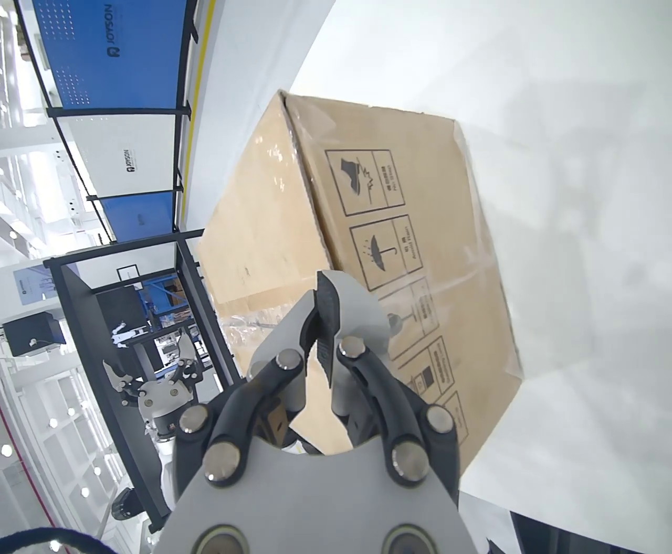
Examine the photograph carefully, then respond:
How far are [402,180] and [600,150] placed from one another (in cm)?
12.8

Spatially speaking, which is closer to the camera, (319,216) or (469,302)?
(319,216)

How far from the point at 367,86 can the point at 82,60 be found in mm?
2152

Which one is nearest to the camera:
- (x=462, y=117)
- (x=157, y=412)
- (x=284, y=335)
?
(x=284, y=335)

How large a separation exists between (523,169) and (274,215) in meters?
0.185

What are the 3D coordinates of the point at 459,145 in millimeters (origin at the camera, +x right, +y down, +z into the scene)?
(105, -110, 203)

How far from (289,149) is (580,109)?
0.186m

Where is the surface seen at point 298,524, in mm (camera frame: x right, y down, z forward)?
(-6, 47, 46)

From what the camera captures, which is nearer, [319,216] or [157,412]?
[319,216]

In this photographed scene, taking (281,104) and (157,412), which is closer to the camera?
(281,104)

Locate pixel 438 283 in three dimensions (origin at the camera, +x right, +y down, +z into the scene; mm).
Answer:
(69, 4, 165)

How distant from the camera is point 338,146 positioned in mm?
128

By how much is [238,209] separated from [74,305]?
0.768m

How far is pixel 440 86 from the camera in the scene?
0.205 meters

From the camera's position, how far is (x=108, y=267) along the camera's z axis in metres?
2.733

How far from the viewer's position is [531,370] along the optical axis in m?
0.220

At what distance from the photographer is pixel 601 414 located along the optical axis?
0.184 meters

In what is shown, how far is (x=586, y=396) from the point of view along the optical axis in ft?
0.621

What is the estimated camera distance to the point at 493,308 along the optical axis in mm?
203

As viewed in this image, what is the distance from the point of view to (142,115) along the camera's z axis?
5.759ft

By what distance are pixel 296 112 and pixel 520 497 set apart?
41.7 centimetres

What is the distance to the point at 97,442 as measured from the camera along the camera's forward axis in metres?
3.760

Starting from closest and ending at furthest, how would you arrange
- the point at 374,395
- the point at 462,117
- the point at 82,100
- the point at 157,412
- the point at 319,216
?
1. the point at 374,395
2. the point at 319,216
3. the point at 462,117
4. the point at 157,412
5. the point at 82,100
